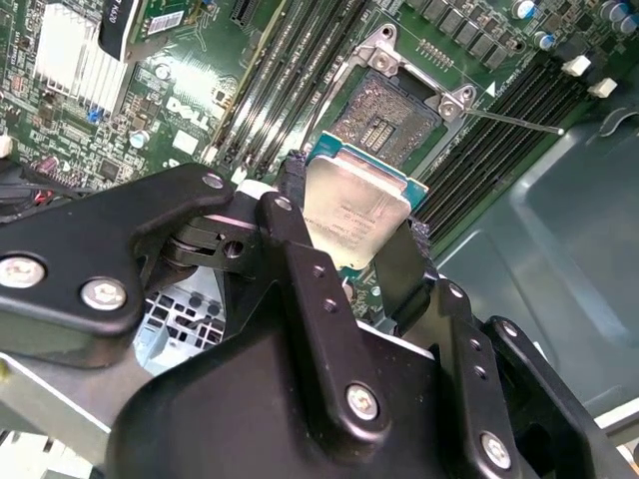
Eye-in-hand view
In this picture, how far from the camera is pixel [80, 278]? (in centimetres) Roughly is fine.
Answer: 6
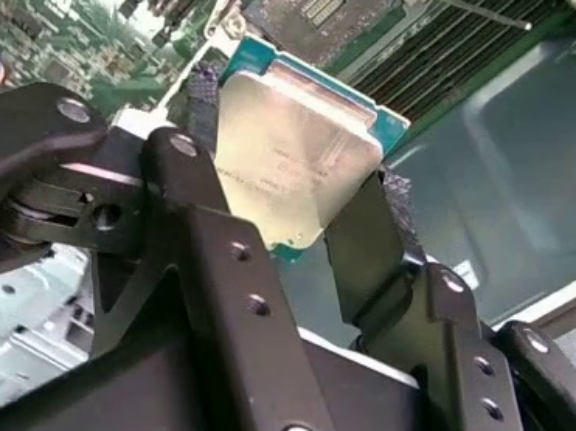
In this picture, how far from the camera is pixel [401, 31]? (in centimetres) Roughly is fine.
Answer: 31
